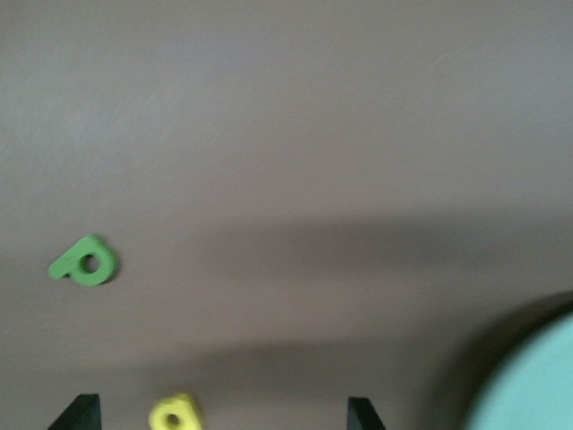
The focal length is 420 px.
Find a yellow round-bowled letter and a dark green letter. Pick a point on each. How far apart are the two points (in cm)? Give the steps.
Yellow round-bowled letter: at (177, 417), depth ~ 24.6 cm
Dark green letter: at (83, 263), depth ~ 22.5 cm
Difference in the image plane ~ 10.2 cm
Depth difference = 24.6 - 22.5 = 2.1 cm
Distance = sqrt(difference in the image plane**2 + depth difference**2) = sqrt(10.2**2 + 2.1**2) = 10.4 cm
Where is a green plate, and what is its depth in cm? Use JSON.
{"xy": [546, 416], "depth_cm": 23.4}
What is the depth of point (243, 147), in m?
0.216
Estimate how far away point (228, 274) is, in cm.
22.9
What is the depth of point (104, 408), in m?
0.246
